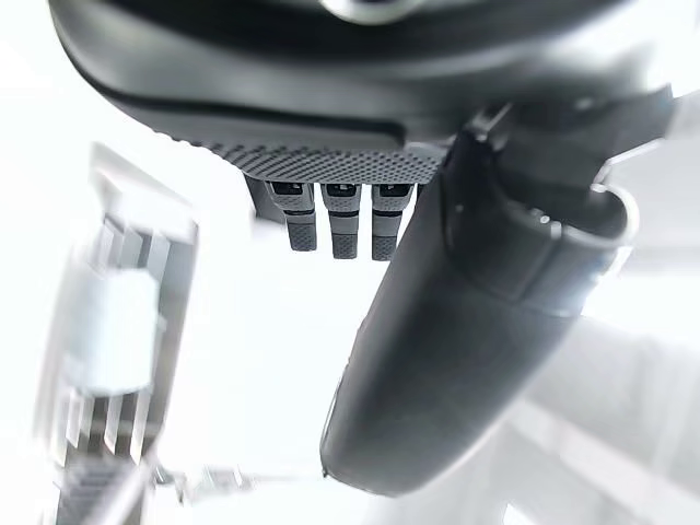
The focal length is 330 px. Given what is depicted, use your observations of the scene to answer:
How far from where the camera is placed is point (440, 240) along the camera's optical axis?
0.171ft

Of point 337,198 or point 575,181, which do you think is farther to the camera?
point 337,198

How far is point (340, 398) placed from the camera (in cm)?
8.3

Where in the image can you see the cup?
[109,328]

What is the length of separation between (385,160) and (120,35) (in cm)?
4.8

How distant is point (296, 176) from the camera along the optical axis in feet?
0.288

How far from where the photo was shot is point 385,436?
7.4 centimetres

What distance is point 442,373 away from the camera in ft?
0.200

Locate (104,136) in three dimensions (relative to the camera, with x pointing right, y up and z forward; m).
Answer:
(-0.167, 0.091, 0.208)

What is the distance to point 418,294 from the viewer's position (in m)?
0.056

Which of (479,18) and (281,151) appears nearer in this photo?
(479,18)

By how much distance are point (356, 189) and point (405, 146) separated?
74 mm

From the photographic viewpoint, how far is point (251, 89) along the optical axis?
46mm

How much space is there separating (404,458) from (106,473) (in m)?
0.526

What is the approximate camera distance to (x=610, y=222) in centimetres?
4.9

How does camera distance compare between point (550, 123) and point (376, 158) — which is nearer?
point (550, 123)

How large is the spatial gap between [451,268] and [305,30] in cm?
3.7

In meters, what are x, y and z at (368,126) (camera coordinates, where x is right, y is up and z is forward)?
(0.000, 0.024, 0.053)
